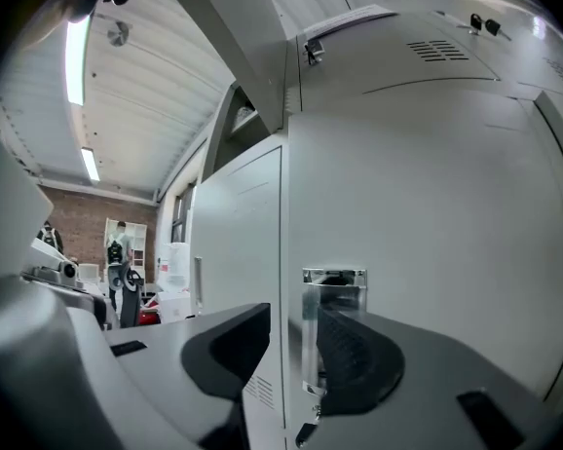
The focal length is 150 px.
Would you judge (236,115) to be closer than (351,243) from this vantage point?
No

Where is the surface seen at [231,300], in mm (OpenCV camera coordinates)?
(-77, 112, 201)

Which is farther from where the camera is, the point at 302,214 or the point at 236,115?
the point at 236,115

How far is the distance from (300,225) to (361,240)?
0.058 metres

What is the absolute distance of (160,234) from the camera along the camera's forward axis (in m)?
2.947

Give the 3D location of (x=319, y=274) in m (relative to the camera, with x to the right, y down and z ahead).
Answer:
(0.032, 0.041, 0.116)

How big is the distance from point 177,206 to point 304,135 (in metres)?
3.964

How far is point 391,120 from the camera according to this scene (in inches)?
3.92

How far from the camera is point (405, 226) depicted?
0.278ft

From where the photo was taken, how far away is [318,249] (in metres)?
0.122

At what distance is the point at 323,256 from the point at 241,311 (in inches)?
3.00

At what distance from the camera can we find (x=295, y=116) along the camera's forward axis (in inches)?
6.87

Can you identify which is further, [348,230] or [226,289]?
[226,289]

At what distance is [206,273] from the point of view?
25.9 cm

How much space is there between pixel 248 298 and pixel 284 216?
11.6cm

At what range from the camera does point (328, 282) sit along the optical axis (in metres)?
0.111

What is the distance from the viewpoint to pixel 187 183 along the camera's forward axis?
274.0 centimetres
